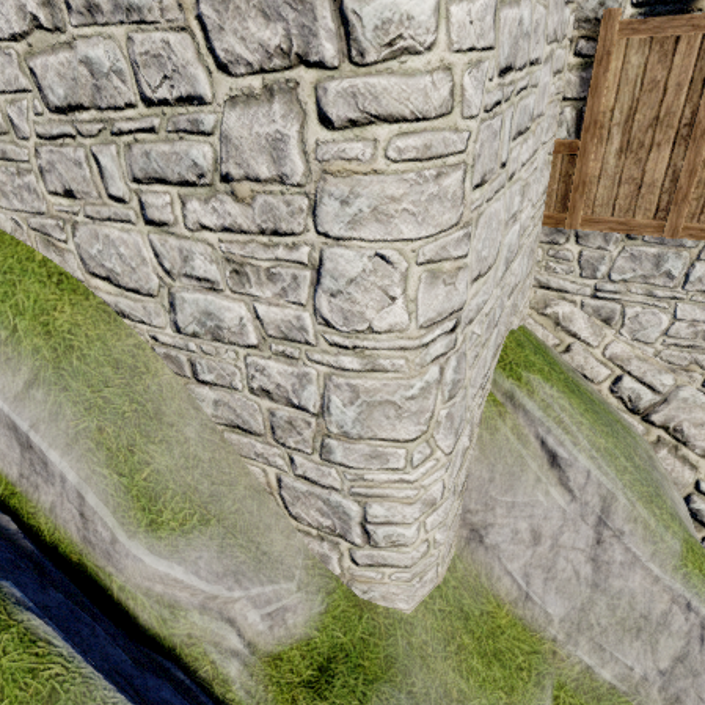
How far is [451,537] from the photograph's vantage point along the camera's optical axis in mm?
5061

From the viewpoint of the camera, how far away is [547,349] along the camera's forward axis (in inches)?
256

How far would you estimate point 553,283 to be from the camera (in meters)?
6.65

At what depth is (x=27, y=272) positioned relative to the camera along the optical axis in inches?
167

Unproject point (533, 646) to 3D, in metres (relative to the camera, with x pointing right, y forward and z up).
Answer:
(1.82, 5.22, -2.98)

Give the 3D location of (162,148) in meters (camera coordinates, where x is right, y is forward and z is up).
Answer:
(-1.22, 3.16, 1.31)

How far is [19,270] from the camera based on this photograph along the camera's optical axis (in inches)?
167

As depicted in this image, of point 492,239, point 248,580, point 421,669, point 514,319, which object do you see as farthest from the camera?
point 514,319

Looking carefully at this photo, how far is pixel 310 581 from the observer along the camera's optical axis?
4.62 metres

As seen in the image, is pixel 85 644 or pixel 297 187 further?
pixel 85 644

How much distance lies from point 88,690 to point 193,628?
1.30 m

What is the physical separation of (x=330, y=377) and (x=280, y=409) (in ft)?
2.14

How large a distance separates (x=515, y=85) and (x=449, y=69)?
1.21m

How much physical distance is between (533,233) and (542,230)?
0.70 metres

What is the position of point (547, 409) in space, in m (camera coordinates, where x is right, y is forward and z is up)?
(1.95, 5.17, -0.57)

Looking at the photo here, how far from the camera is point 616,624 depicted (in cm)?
514

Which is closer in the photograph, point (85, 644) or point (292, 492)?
point (85, 644)

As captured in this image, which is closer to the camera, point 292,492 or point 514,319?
point 292,492

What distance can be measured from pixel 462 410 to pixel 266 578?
7.29ft

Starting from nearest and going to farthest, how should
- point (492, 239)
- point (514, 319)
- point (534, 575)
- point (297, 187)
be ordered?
point (297, 187)
point (492, 239)
point (534, 575)
point (514, 319)

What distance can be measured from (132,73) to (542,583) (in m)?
5.69

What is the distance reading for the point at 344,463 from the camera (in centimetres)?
389

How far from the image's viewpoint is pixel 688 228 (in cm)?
566
